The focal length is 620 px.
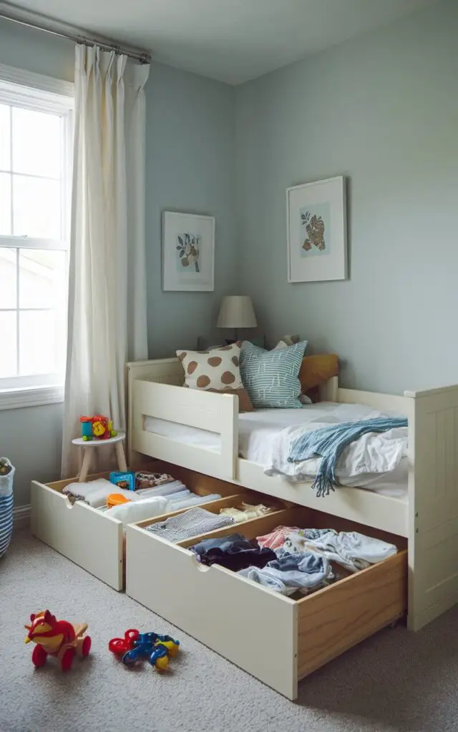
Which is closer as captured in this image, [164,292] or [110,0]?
[110,0]

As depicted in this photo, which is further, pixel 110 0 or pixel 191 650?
pixel 110 0

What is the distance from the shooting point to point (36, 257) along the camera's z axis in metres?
3.14

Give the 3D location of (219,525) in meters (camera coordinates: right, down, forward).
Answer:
(-0.04, 0.62, 2.37)

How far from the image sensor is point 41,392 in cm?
309

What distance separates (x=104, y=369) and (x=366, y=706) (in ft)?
6.67

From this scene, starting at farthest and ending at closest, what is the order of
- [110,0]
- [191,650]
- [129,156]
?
[129,156], [110,0], [191,650]

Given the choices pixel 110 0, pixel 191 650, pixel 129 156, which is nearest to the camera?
pixel 191 650

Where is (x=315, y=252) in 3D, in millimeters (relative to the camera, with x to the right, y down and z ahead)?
(478, -629, 3412)

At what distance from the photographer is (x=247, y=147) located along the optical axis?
12.5 ft

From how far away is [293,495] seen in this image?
2396mm

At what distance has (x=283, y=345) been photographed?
3.33 m

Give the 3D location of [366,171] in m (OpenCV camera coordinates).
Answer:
(0.71, -1.00, 3.15)

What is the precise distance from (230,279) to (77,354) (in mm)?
1204

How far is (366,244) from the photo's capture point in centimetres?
318

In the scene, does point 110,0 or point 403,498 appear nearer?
point 403,498

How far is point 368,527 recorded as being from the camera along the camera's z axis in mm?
2504

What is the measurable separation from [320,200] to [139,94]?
3.68 ft

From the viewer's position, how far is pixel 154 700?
170 cm

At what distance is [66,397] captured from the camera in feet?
10.1

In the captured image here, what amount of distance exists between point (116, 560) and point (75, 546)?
332 millimetres

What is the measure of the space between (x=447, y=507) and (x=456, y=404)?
369mm

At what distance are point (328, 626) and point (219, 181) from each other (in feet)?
9.13
